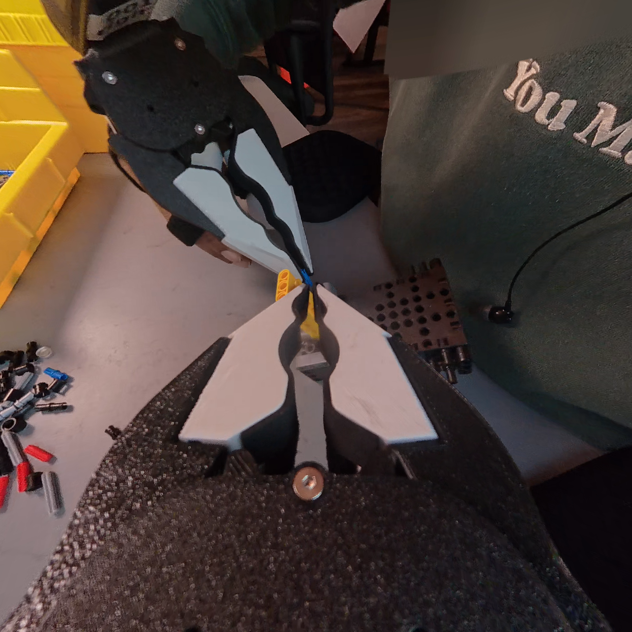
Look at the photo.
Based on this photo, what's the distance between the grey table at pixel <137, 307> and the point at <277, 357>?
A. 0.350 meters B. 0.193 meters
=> B.
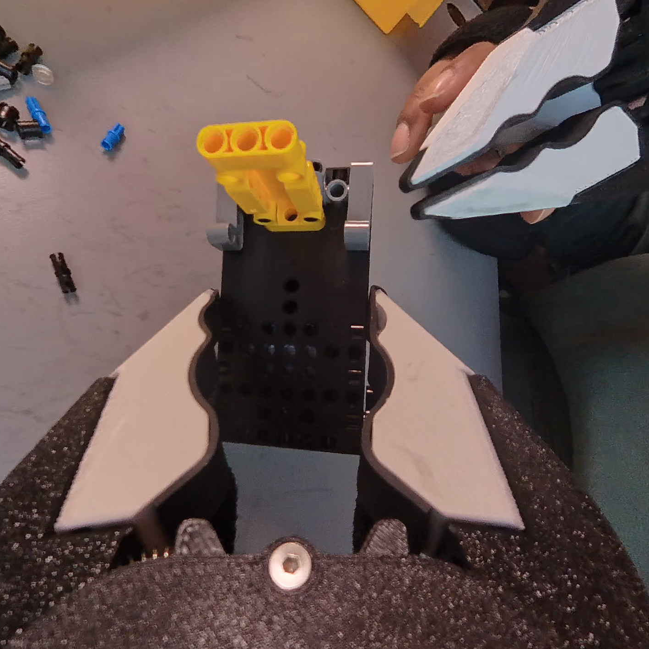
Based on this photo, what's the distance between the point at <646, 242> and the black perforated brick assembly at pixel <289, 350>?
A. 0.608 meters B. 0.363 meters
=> B.
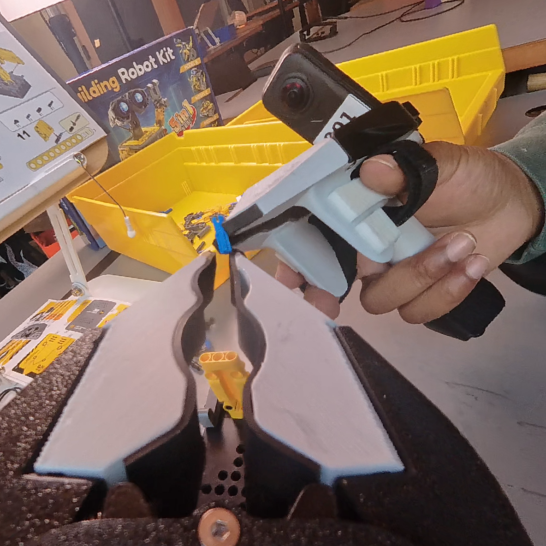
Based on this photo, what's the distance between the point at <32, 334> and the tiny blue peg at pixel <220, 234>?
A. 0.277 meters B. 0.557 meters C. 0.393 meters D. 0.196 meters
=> C.
